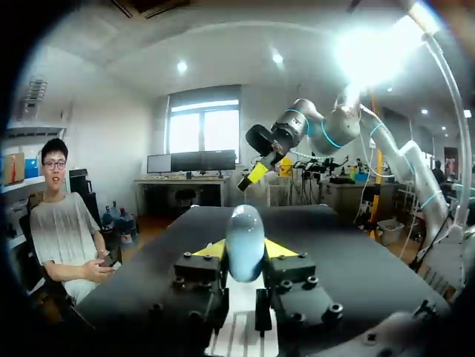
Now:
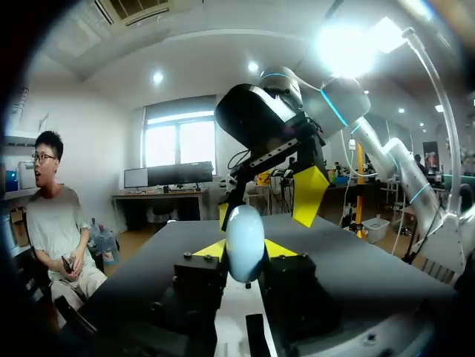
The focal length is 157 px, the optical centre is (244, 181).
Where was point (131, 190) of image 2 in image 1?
[154, 175]
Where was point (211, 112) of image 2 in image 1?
[236, 101]
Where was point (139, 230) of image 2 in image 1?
[161, 213]
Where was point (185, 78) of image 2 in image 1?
[210, 68]
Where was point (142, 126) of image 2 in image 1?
[166, 113]
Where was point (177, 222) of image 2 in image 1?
[197, 208]
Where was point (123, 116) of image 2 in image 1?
[147, 104]
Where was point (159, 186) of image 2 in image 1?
[182, 172]
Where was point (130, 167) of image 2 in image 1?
[153, 153]
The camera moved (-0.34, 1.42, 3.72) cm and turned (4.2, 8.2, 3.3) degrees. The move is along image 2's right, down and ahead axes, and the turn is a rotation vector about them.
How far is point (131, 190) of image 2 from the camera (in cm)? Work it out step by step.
In image 1: (154, 175)
Lens distortion: too large to triangulate
Depth by eye ≈ 230.2 cm
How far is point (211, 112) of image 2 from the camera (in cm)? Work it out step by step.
In image 1: (236, 101)
Lens distortion: too large to triangulate
Depth by eye ≈ 267.9 cm
